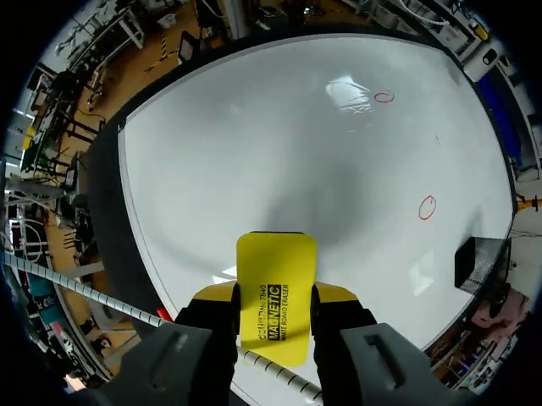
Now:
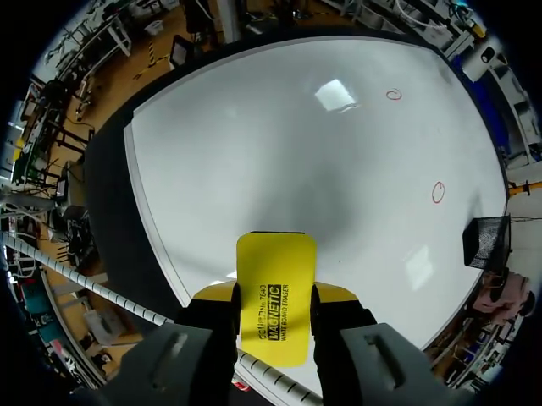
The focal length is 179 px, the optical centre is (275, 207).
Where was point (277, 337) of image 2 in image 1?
moved
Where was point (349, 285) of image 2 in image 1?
hidden
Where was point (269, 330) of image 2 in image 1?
moved
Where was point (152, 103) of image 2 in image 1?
[142, 111]
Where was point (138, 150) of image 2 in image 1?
[128, 155]
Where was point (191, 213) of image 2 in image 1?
[166, 216]
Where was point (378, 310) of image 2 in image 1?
hidden
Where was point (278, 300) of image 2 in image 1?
moved
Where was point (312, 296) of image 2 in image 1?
on the gripper
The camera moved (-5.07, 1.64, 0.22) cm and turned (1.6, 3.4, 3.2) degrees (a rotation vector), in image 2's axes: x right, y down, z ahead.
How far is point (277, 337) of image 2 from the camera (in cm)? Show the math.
In image 1: it moved, so can't triangulate
Estimated depth: about 8.8 cm
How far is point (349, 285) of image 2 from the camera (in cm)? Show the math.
In image 1: hidden, so can't triangulate
Estimated depth: about 16.6 cm
